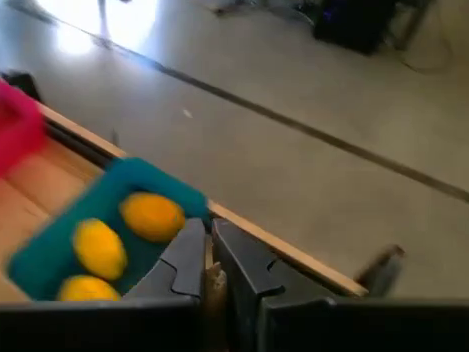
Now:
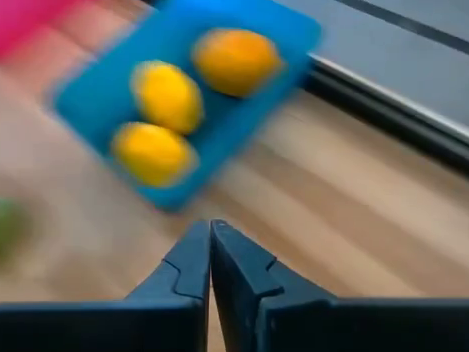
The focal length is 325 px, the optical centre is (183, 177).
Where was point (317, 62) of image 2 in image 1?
[212, 213]
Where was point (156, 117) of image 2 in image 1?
[92, 268]
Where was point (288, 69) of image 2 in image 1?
hidden
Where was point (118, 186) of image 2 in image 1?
hidden
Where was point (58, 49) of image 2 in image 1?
[6, 198]
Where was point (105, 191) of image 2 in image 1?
hidden
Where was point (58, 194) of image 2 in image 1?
hidden
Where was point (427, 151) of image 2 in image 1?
hidden
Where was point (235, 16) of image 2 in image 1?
[151, 180]
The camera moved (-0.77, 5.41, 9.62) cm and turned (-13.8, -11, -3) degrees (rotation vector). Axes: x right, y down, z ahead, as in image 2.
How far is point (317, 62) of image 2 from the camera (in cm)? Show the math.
In image 1: (212, 213)
Lens distortion: small
With the camera's turn undone = (212, 213) rotated by (13.8, 11, 3) degrees = (277, 137)
Disparity in y = 137 - 62 = 75 px
Pixels from centre = 137 - 177 = -40 px
Depth = (focal length · move down - pixels from centre · move ahead) / disparity = (325 · 5.41 - (-40) · 9.62) / 75 = (1758.25 - (-384.8)) / 75 = 2143.05 / 75 = 28.6 cm
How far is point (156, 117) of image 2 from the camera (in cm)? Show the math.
In image 1: (92, 268)
Lens distortion: small
With the camera's turn undone = (92, 268) rotated by (13.8, 11, 3) degrees = (157, 183)
Disparity in y = 183 - 117 = 66 px
Pixels from centre = 183 - 177 = 6 px
Depth = (focal length · move down - pixels from centre · move ahead) / disparity = (325 · 5.41 - 6 · 9.62) / 66 = (1758.25 - 57.72) / 66 = 1700.53 / 66 = 25.8 cm
